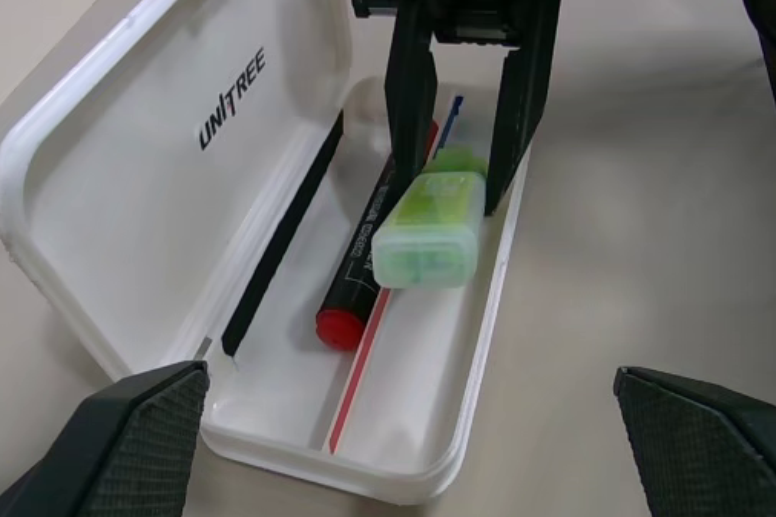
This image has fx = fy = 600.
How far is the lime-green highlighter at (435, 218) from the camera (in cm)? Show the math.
True span ≈ 2.7 cm
Endpoints: (389, 214), (481, 223)
Apparent span = √((481 - 389)² + (223 - 214)²) = 92 px
Depth = focal length · true span / apparent span = 600 · 2.7 / 92 = 17.6 cm
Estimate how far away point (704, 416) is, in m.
0.077
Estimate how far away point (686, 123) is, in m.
0.265
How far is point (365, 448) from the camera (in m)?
0.182
